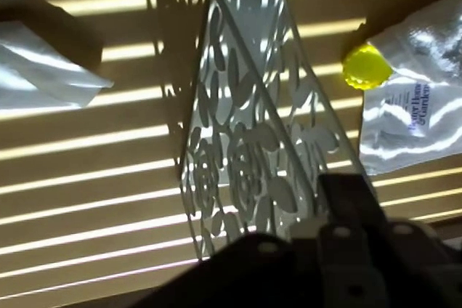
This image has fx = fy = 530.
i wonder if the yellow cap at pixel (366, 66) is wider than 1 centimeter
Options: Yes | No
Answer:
Yes
